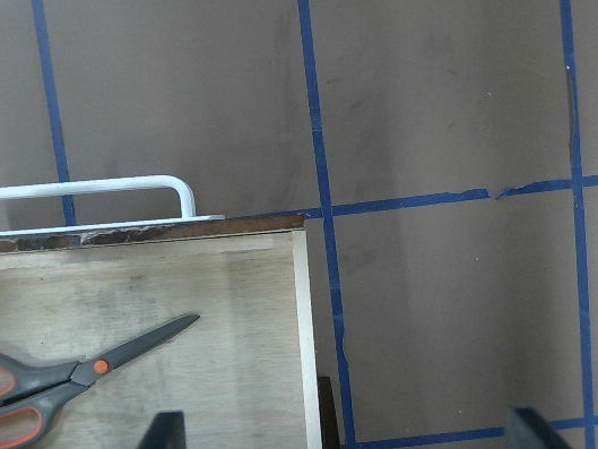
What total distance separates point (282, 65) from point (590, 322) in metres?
0.390

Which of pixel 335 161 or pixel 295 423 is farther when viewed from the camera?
pixel 335 161

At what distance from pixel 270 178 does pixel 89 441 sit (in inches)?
10.47

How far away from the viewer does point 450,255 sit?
1.654ft

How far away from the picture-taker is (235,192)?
1.644 feet

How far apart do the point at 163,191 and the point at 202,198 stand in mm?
38

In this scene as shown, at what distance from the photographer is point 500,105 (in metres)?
0.488

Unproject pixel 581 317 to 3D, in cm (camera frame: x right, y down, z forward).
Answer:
(27.8, 9.1, 50.9)

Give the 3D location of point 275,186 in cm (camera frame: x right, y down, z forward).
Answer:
(-2.3, -3.7, 50.0)

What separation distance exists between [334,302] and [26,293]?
0.875 ft

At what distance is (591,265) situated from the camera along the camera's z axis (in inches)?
19.80

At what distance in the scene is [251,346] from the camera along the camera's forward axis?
377 millimetres

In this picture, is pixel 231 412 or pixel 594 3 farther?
pixel 594 3

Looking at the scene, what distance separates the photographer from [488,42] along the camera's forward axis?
0.482 m

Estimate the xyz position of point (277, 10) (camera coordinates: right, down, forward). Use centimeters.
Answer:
(-2.0, -19.7, 48.2)

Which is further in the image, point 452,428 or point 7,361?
point 452,428

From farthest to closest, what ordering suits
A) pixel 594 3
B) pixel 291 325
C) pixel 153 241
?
pixel 594 3, pixel 291 325, pixel 153 241

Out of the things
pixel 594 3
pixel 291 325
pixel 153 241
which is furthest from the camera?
pixel 594 3

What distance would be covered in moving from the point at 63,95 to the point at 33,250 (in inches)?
8.62

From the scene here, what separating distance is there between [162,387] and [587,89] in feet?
1.495

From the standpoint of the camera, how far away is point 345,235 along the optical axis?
1.653 ft

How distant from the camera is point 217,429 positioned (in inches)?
14.95

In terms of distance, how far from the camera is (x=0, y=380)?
0.377 m
